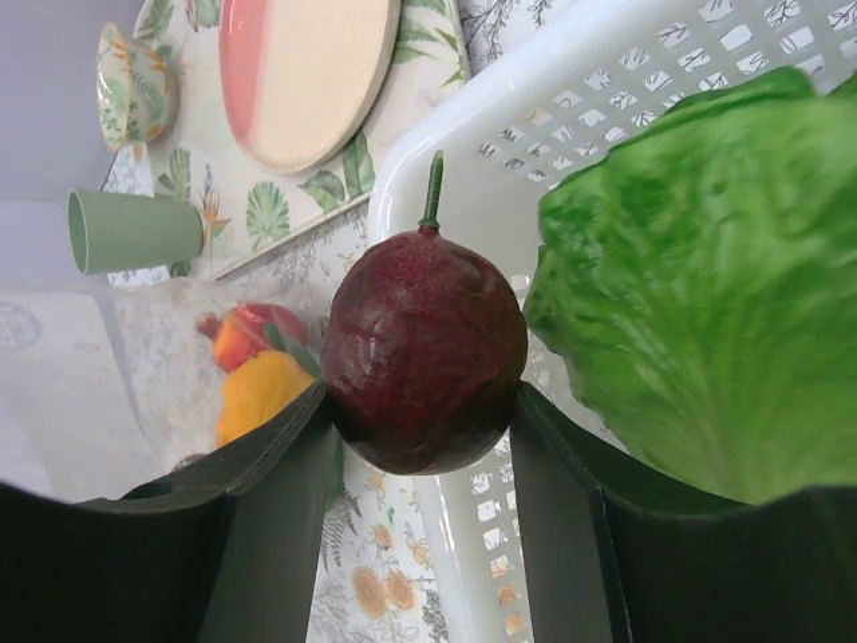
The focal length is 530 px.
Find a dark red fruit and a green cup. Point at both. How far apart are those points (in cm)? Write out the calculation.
Dark red fruit: at (427, 350), depth ≈ 12.0 cm
Green cup: at (127, 231), depth ≈ 47.6 cm
Offset across the image ≈ 29.0 cm
Depth offset = 47.6 - 12.0 = 35.6 cm
Straight-line distance = √(offset across the image² + depth offset²) = √(29.0² + 35.6²) = 45.9 cm
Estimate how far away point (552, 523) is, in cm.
9.1
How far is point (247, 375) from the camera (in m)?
0.34
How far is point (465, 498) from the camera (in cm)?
19.2
